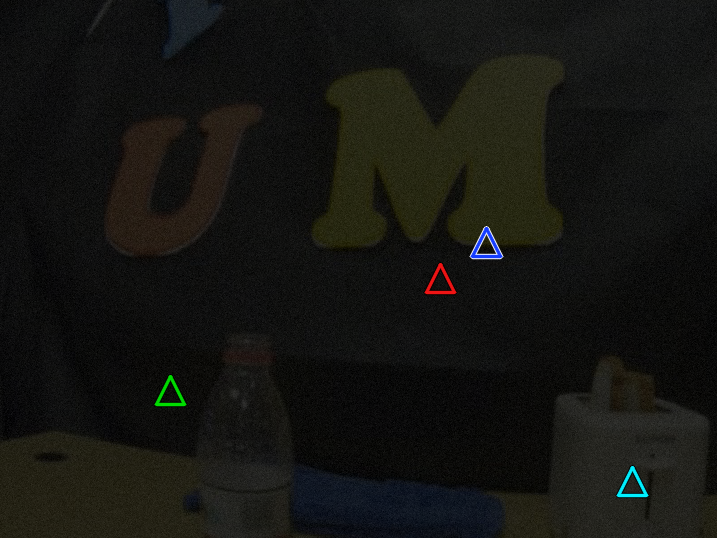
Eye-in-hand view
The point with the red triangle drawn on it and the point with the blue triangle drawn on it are 8.2 centimetres apart.
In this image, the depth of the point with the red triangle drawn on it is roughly 75.5 centimetres.
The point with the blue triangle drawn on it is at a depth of 73.3 centimetres.
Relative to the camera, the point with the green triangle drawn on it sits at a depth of 93.7 centimetres.
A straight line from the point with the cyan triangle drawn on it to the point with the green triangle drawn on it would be 77.0 centimetres long.
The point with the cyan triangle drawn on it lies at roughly 39.7 centimetres from the camera.
